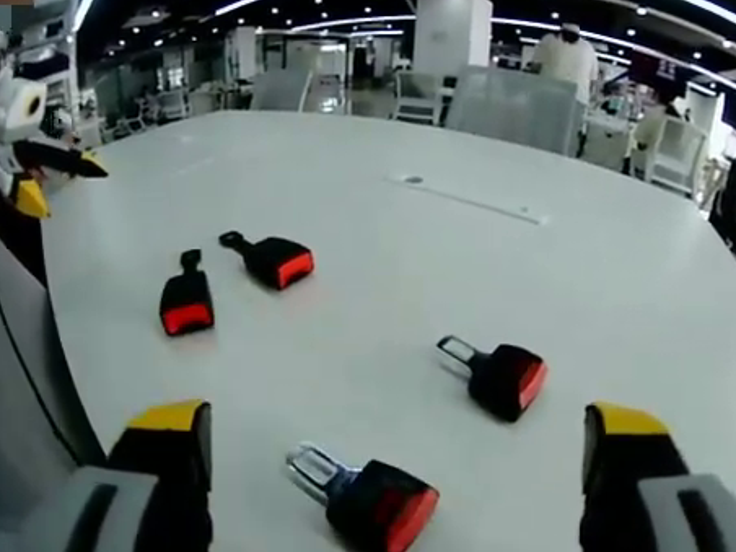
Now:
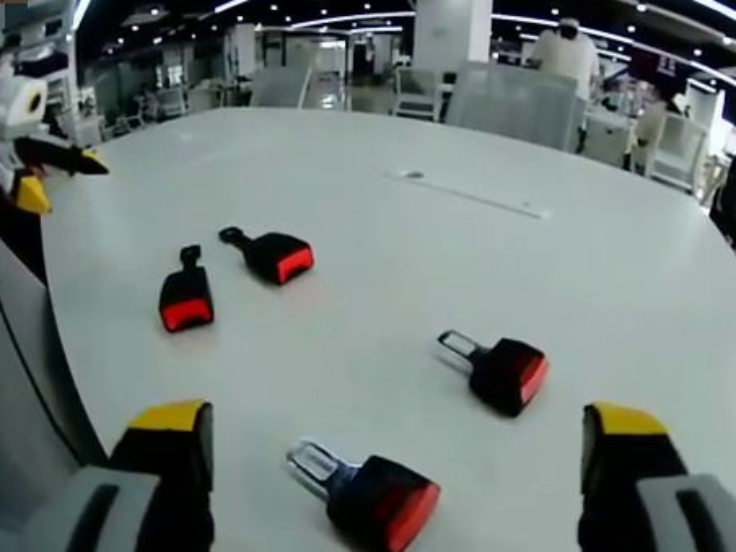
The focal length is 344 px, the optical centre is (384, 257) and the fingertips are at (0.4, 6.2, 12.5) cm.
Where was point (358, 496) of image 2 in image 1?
[356, 500]
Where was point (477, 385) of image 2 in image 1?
[476, 390]
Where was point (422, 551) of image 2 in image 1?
out of view
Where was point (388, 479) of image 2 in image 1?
[385, 483]
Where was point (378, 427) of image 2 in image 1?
[377, 429]
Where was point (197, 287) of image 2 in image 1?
[198, 291]
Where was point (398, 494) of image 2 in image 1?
[396, 498]
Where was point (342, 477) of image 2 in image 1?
[342, 482]
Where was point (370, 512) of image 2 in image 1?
[370, 515]
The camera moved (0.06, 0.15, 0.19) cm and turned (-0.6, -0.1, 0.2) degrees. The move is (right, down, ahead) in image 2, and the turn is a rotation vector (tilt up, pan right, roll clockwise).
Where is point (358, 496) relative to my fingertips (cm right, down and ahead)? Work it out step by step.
In image 1: (356, 500)
Lens distortion: too large to triangulate
Estimated depth ~ 13.9 cm
Right of the camera ~ -1.3 cm
Down from the camera ~ 11.7 cm
From the fingertips = (right, down, depth) - fingertips = (-1.3, 11.7, 13.9) - (0.4, 6.2, 12.5) = (-1.7, 5.5, 1.4) cm
Would the fingertips close on that exact spot? no
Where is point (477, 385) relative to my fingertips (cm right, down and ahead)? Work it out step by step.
In image 1: (476, 390)
Lens distortion: small
Corrected for the turn = (476, 390) rotated by (0.6, 0.1, -0.2) degrees = (477, 386)
Disparity in y = 386 - 385 = 1 px, too small to triangulate
Estimated depth ~ 22.1 cm
Right of the camera ~ 6.5 cm
Down from the camera ~ 8.8 cm
From the fingertips = (right, down, depth) - fingertips = (6.5, 8.8, 22.1) - (0.4, 6.2, 12.5) = (6.1, 2.6, 9.6) cm
Would the fingertips close on that exact spot? no
